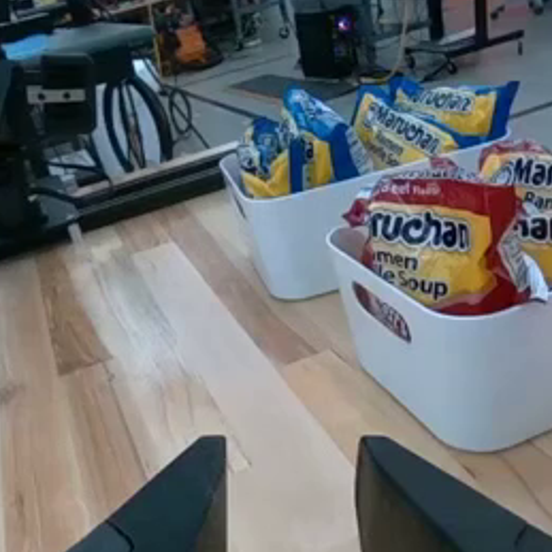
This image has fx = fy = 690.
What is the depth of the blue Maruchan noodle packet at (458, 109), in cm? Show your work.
Physical span ≈ 8.6 cm
Opposite edges: (396, 107), (507, 112)
Apparent span = √((507 - 396)² + (112 - 107)²) = 111 px
Depth = focal length × physical span / apparent span = 690 × 8.6 / 111 = 53.5 cm
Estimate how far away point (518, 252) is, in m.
0.291
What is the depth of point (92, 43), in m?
1.037
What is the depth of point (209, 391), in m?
0.428
